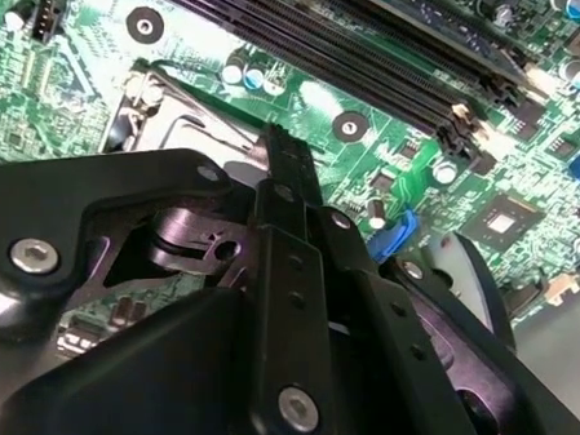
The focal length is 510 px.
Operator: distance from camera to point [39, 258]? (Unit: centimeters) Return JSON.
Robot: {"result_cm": 6.8}
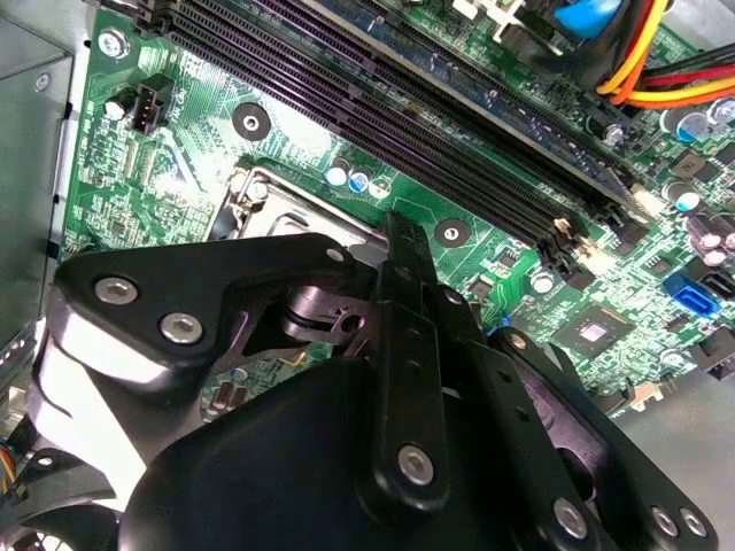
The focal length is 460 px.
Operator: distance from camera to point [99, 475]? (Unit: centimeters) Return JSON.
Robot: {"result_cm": 17.4}
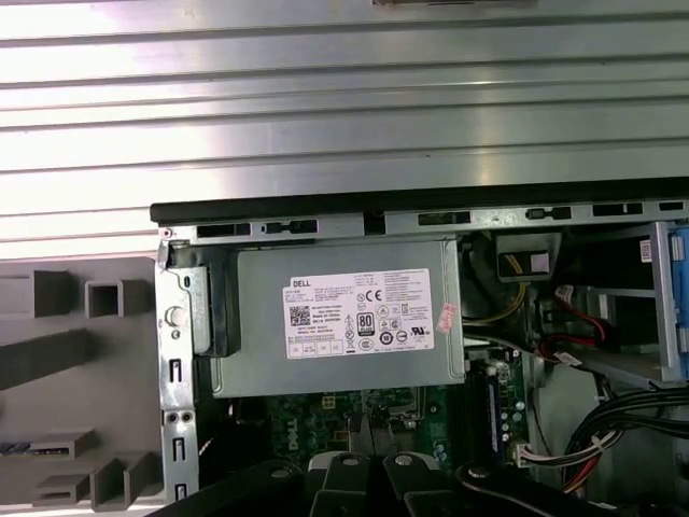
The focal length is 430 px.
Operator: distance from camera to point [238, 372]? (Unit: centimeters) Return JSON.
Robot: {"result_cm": 22.2}
